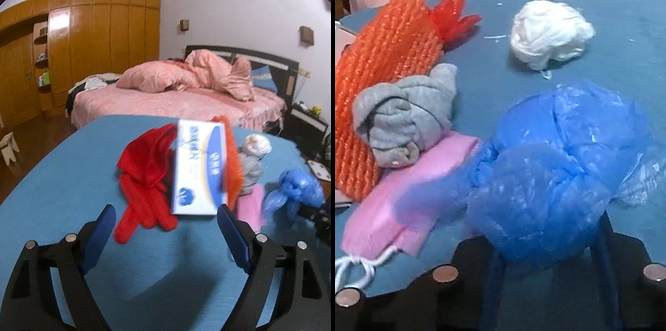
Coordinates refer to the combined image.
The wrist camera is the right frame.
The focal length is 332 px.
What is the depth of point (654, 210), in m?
0.14
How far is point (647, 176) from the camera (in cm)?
14.9
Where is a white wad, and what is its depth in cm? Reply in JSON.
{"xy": [549, 35], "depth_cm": 20.7}
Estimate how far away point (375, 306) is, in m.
0.07
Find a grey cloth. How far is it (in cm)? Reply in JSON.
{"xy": [409, 115], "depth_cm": 15.3}
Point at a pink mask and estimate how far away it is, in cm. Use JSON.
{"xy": [379, 215], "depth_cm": 14.1}
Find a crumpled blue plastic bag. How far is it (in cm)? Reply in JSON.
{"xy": [549, 180], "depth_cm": 10.3}
